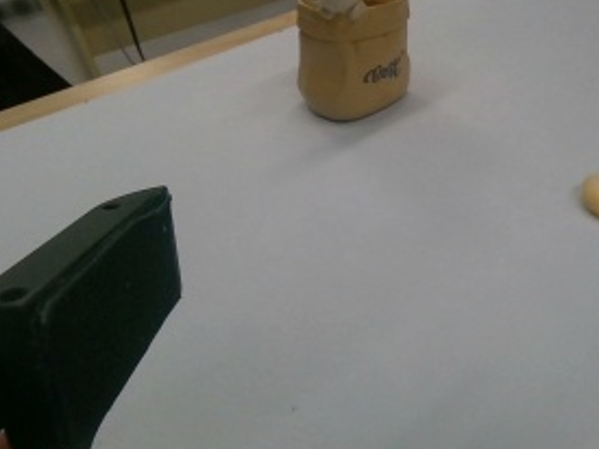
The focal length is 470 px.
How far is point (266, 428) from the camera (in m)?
0.18
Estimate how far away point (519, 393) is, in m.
0.18
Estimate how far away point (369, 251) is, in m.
0.24
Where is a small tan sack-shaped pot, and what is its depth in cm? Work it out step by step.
Location: (353, 73)
Opposite edges: (301, 50), (406, 50)
Apparent size = 406 − 301 = 105 px
Physical size ≈ 7.3 cm
Depth = focal length × physical size / apparent size = 470 × 7.3 / 105 = 32.7 cm
